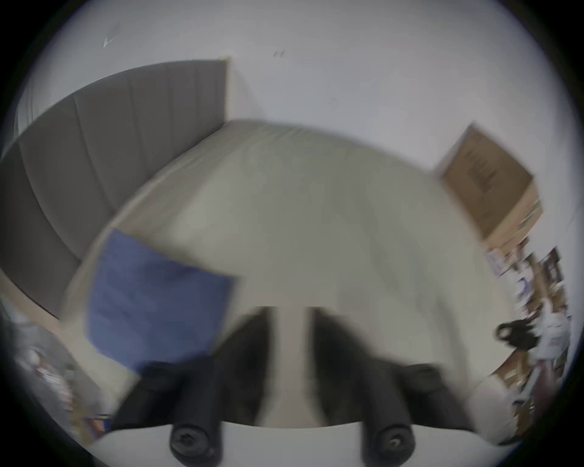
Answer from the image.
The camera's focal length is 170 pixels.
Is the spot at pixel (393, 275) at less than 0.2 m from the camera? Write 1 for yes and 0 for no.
0
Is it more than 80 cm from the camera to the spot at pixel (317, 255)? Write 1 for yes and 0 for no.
0
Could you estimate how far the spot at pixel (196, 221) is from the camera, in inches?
13.1 in
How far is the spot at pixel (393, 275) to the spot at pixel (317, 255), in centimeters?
19.6 cm
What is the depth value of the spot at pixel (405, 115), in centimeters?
69.9 cm
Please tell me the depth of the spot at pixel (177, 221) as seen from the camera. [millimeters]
320 mm
